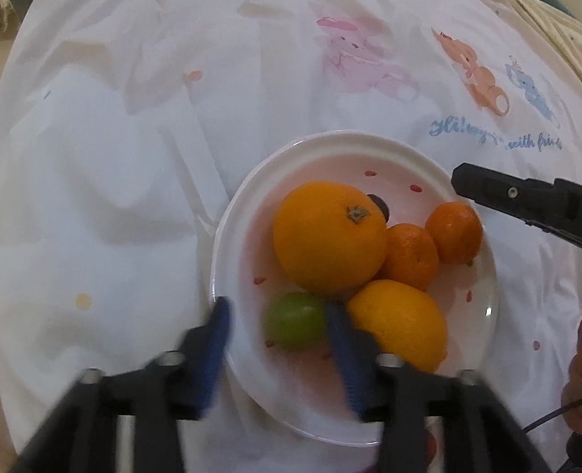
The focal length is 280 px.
In this image, pixel column 352, row 153 is behind pixel column 152, row 201 by roughly 32 mm.
From the look of it, pixel column 129, row 370 is 122 mm from the camera.
The depth of pixel column 484, row 125 is 222 mm.
The direct distance between pixel column 129, row 370 and pixel column 484, row 125 works out to 361 mm.
Measured from the camera, pixel column 476, row 282 is 173 mm away.
Pixel column 152, row 201 lies at a distance from pixel column 352, row 153 of about 132 mm.
The nearer to the camera, of pixel column 233, row 80 and pixel column 325, row 31, is pixel column 233, row 80.
The actual distance between pixel column 233, row 80 and pixel column 476, row 282 is close to 236 mm.
